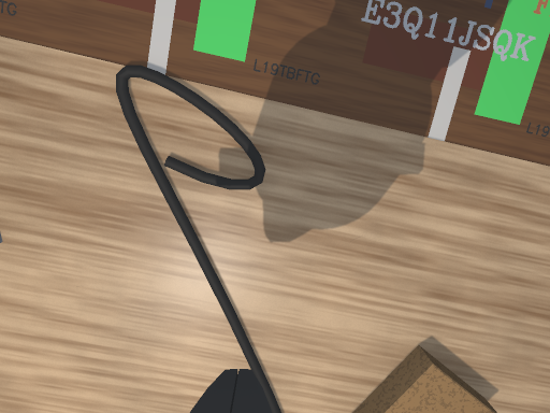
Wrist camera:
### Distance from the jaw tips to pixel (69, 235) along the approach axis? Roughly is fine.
8 cm

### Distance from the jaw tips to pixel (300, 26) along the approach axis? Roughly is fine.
9 cm

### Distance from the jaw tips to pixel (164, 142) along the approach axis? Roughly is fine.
8 cm

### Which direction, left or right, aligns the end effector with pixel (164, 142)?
left

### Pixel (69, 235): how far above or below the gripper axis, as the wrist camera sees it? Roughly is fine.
4 cm up

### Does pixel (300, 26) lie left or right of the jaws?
right

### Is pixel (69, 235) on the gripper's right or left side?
left

